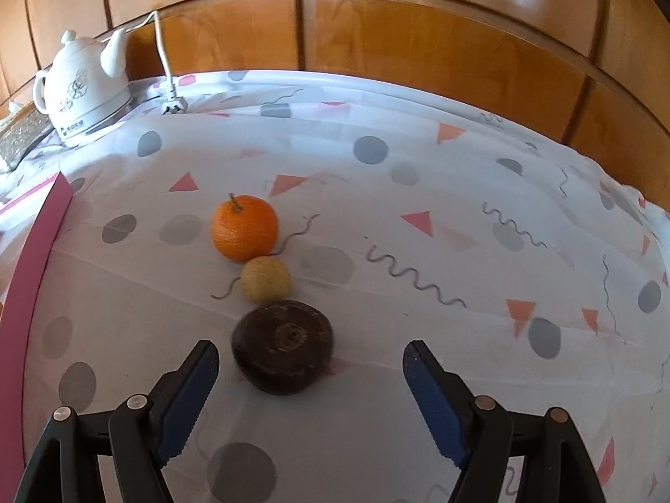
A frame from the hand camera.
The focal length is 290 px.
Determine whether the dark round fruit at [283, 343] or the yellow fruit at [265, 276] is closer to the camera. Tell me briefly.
The dark round fruit is nearer the lens.
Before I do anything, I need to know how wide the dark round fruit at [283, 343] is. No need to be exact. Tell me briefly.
Around 4 cm, I'd say.
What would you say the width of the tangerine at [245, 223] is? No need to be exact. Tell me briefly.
Close to 4 cm.
